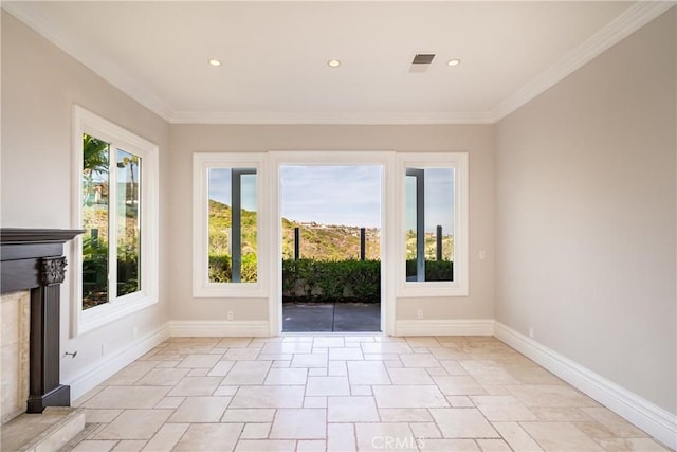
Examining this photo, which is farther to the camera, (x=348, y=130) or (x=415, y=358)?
(x=348, y=130)

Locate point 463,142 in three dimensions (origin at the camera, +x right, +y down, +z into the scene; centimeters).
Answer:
(166, -110, 452)

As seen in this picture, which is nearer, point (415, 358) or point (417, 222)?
point (415, 358)

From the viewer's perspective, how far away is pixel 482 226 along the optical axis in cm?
453

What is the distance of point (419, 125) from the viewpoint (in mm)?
4504

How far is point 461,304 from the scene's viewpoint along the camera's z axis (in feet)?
14.9

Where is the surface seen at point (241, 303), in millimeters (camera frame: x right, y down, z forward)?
(-1275, 1017, 4512)

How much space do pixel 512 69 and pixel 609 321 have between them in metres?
2.36

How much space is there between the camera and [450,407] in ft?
8.90

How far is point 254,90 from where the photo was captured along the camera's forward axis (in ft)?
12.1

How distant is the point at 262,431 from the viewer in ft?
7.79

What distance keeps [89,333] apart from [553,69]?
4872mm

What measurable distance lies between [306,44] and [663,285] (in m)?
3.09

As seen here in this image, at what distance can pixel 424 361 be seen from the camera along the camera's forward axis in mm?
3645

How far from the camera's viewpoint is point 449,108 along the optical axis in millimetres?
4266

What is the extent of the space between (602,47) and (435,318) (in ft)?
10.8

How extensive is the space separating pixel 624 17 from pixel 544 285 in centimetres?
234

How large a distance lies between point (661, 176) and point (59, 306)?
435 cm

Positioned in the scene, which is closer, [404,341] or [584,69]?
[584,69]

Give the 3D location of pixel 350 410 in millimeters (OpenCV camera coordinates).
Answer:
(94, 1428, 2656)

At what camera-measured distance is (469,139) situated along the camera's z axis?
4523 millimetres

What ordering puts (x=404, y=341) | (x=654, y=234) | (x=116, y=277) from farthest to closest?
1. (x=404, y=341)
2. (x=116, y=277)
3. (x=654, y=234)

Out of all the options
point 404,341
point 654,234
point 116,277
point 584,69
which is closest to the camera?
point 654,234
